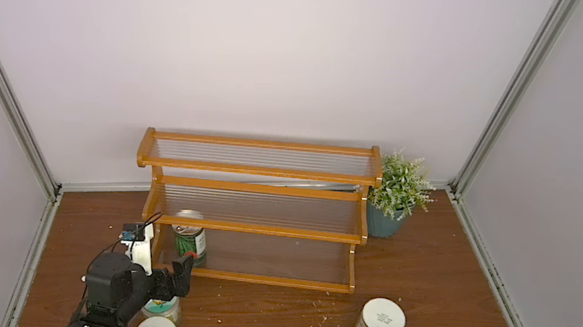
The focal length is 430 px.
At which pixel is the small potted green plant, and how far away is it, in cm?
(405, 190), 98.1 cm
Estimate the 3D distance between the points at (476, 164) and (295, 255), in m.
0.557
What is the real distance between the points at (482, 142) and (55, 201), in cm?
117.8
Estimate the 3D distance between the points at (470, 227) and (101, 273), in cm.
103.5
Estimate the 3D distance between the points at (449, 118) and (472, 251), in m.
0.349
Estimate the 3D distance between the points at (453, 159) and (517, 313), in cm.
43.4
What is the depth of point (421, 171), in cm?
99.8
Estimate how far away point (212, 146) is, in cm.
92.6
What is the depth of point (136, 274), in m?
0.735
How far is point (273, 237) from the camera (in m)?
0.937
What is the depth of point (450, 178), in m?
1.269
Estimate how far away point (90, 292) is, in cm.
62.6
